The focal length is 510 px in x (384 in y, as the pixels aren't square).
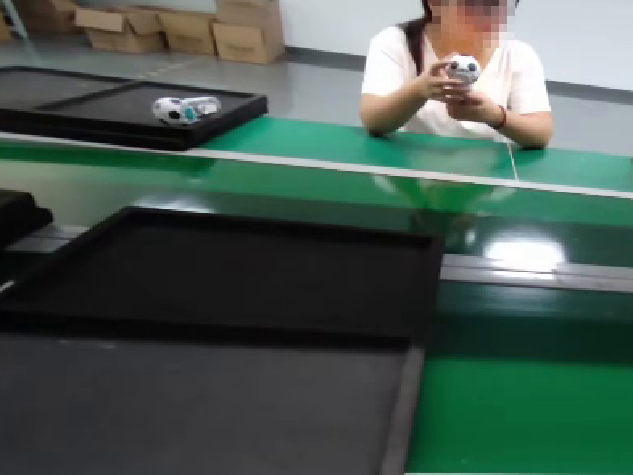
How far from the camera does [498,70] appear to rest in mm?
1288

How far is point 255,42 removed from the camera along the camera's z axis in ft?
18.649

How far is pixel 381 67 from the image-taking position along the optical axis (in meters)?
1.311

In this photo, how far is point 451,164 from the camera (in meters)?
1.340

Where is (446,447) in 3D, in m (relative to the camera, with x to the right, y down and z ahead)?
(0.120, 0.285, 0.483)

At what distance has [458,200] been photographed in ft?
4.139

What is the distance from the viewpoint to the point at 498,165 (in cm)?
133.5

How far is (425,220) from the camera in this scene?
125.2 cm

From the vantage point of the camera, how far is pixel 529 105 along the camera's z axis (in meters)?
1.275

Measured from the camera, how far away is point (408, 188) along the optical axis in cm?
132.0
